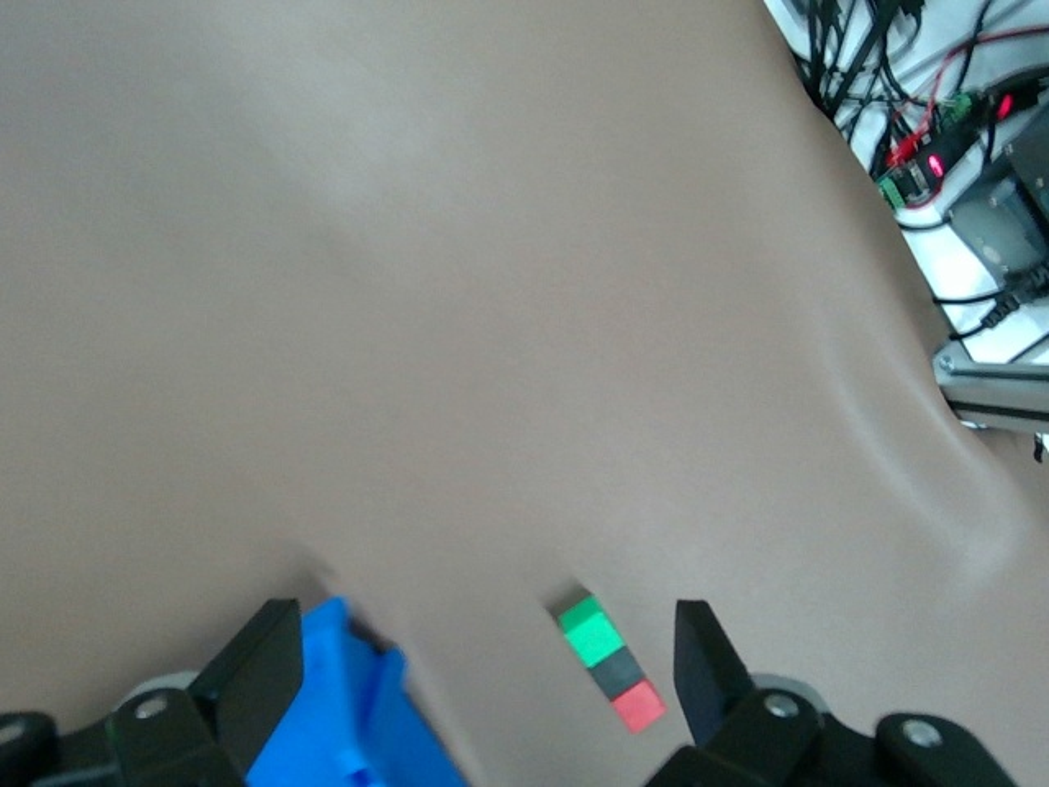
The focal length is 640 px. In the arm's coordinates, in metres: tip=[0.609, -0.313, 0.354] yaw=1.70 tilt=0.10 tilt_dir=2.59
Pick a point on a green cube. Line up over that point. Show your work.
Green cube: pixel (584, 632)
Going straight down, the gripper lands at: (489, 472)
Offset right in the image ~ 0.076 m
Offset up in the image ~ -0.135 m
Image right, in the arm's axes = (cos(yaw), sin(yaw)) = (cos(1.70), sin(1.70)) = (-0.129, 0.992)
Image up, in the arm's axes = (-sin(yaw), cos(yaw)) = (-0.992, -0.129)
Move = offset right * image right + offset up * image up = 0.076 * (-0.129, 0.992) + (-0.135) * (-0.992, -0.129) = (0.124, 0.093) m
Goal = tip + move = (0.609, -0.313) + (0.124, 0.093) = (0.733, -0.220) m
Distance to move = sqrt(0.124**2 + 0.093**2) = 0.155 m
Lined up before the move (within 0.02 m)? 0.155 >= 0.02, so no
